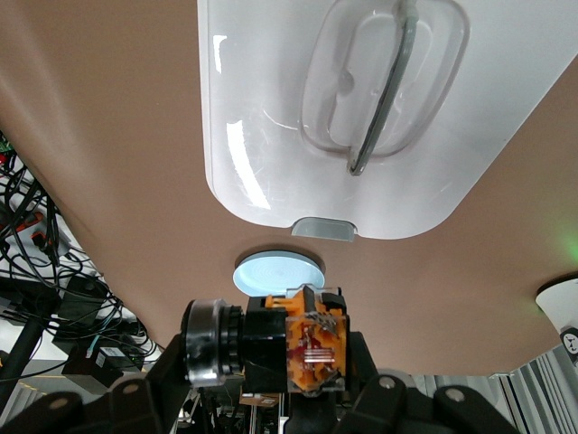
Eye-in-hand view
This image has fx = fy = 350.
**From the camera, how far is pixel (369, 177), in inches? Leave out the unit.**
11.6

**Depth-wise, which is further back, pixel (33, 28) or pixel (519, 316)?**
pixel (519, 316)

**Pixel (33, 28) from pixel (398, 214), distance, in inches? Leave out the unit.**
16.2

